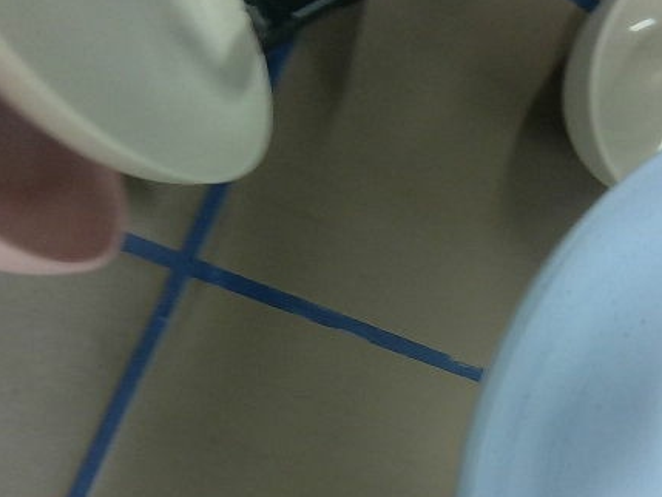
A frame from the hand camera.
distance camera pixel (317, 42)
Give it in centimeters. 40.1
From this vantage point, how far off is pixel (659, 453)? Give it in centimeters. 20.0
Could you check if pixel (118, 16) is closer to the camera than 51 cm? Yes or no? yes
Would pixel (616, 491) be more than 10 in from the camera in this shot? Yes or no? no
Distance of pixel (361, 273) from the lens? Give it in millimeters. 427
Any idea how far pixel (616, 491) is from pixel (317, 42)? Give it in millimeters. 287
